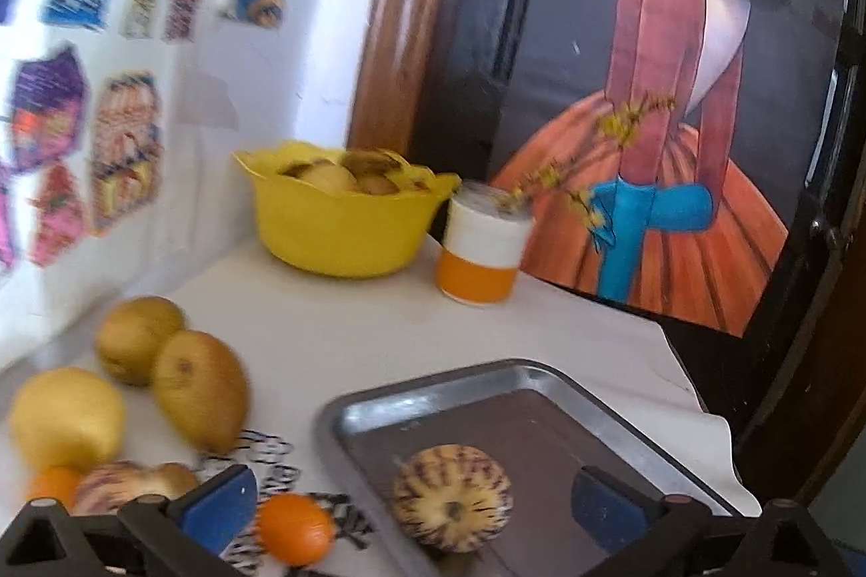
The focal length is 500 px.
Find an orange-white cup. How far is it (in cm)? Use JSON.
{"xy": [482, 252], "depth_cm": 43.9}
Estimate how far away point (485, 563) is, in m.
0.222
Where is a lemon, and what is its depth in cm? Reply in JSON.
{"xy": [67, 418], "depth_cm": 18.1}
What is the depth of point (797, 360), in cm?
78.8
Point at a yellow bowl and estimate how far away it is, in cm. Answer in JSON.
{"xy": [344, 222], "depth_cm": 39.6}
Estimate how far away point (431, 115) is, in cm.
70.8
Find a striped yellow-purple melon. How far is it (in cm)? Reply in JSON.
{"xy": [452, 500], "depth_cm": 20.2}
